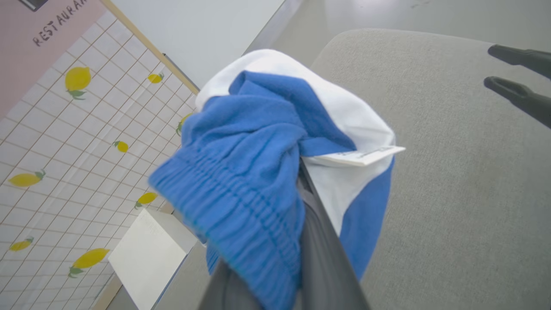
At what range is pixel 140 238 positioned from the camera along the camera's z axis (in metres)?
0.743

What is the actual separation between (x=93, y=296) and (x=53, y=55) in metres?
0.846

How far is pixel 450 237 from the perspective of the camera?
0.286 m

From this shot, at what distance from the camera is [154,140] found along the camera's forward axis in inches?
29.13

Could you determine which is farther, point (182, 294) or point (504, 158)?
point (182, 294)

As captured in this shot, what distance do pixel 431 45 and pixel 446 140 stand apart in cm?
23.6

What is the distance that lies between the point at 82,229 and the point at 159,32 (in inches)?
28.74

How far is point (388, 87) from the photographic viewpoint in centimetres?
42.6

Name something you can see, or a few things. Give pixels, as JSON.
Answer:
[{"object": "gathered waistband", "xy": [232, 203]}]

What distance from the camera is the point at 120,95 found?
1.993 ft

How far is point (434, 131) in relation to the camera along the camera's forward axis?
1.165ft

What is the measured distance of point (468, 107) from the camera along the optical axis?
35.5cm

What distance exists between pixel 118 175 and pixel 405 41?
2.967 feet

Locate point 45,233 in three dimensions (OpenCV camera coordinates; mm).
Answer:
(-649, 249, 569)

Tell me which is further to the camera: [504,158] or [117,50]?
[117,50]

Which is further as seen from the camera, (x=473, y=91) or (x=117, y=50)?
(x=117, y=50)

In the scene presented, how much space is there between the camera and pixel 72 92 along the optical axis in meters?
0.519

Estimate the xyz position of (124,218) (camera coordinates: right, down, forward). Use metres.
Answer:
(-0.537, 0.262, 0.753)
